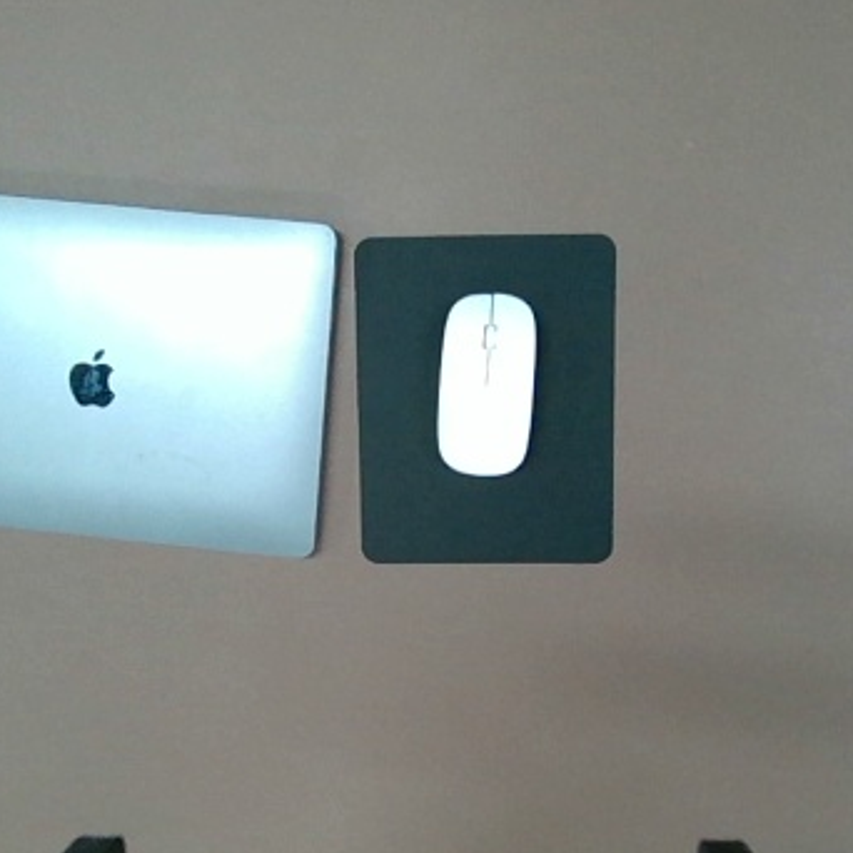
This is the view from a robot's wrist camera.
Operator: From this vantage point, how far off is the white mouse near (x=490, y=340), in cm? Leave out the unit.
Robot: 60.0
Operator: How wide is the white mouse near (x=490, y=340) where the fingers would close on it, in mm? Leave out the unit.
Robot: 58
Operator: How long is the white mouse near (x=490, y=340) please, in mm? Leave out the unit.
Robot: 114
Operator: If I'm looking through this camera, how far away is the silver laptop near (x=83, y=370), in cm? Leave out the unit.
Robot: 62.3
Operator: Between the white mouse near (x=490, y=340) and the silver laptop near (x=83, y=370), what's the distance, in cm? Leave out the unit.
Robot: 26.4
